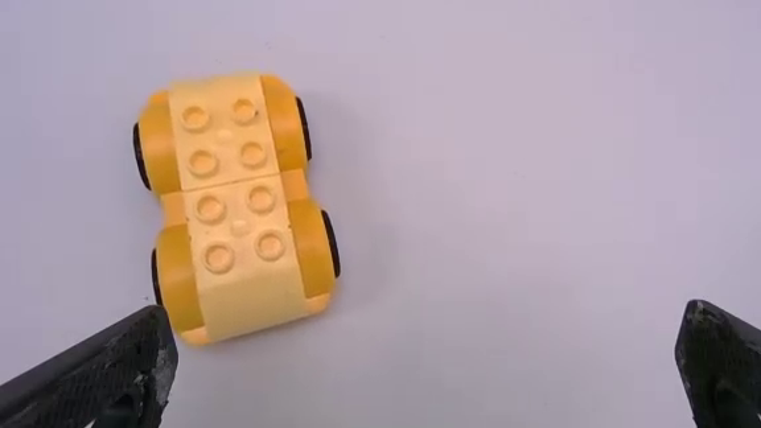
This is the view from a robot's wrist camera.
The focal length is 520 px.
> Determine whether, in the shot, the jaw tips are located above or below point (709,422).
Above.
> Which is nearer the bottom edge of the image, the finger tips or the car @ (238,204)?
The finger tips.
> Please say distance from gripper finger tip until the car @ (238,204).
About 9.6 centimetres.
